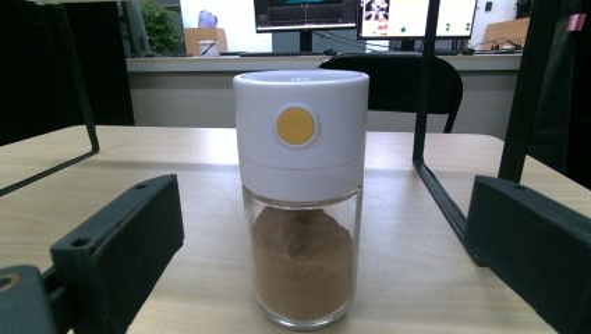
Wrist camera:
[request] Would you say the yellow button is wider than 30 millimetres?
[reply] No.
[request] Estimate the distance from the camera to the white-lidded jar @ (300, 106). (in millimeters) Tell me briefly.
[reply] Approximately 110 millimetres.
